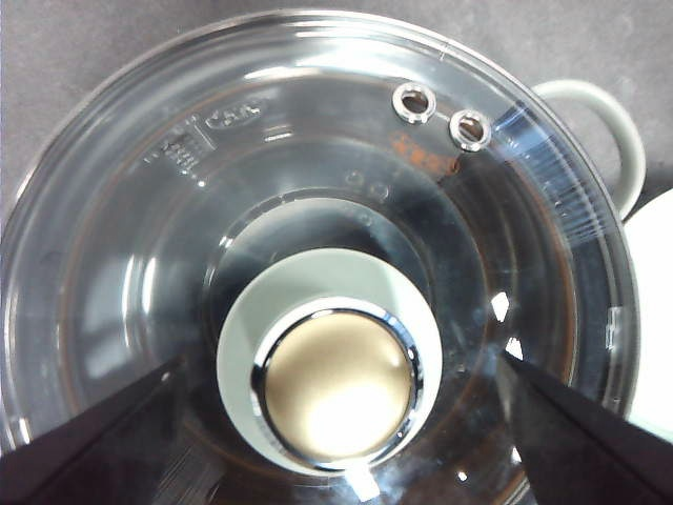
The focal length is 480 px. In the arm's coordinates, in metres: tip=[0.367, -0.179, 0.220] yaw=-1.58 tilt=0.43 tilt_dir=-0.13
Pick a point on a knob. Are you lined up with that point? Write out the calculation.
Knob: at (338, 384)
Spot straight below the gripper: (348, 367)
Offset right in the image: about -0.003 m
Offset up in the image: about -0.004 m
Image right, in the arm's axes = (cos(yaw), sin(yaw)) = (cos(-1.58), sin(-1.58)) = (-0.009, -1.000)
Image up, in the arm's axes = (-sin(yaw), cos(yaw)) = (1.000, -0.009)
Move = offset right * image right + offset up * image up = -0.003 * (-0.009, -1.000) + (-0.004) * (1.000, -0.009) = (-0.004, 0.003) m
Target = tip + move = (0.367, -0.179) + (-0.004, 0.003) = (0.363, -0.176) m
Distance to move = sqrt((-0.004)^2 + 0.003^2) = 0.005 m
Lined up (within 0.02 m)? 0.005 < 0.02, so yes
